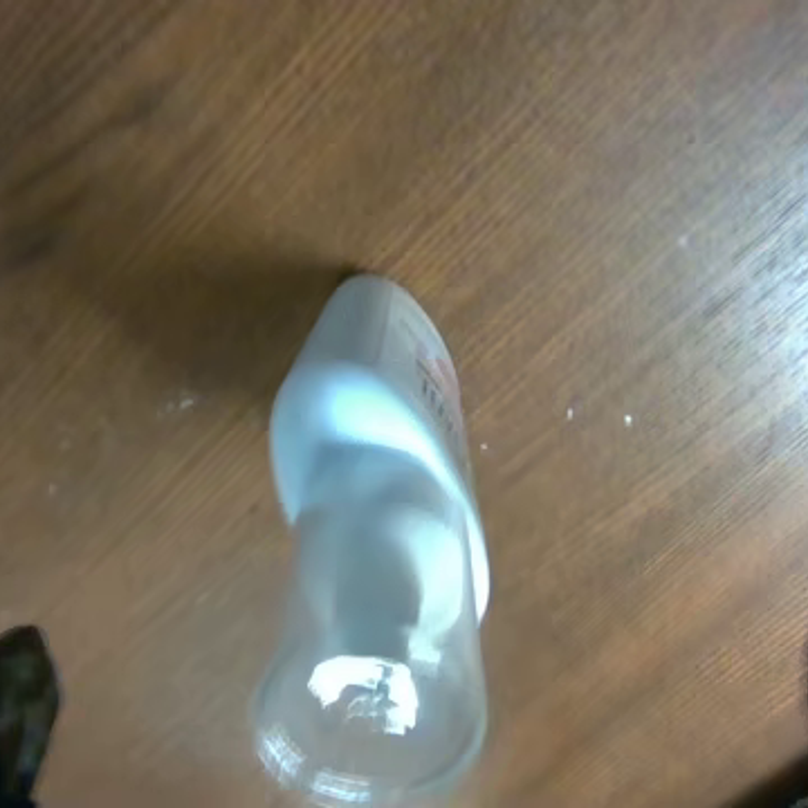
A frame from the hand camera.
gripper move toward the translucent white bottle at (371, 708) (centimetres) ... left: 0.4 / down: 1.3 / forward: 0.6
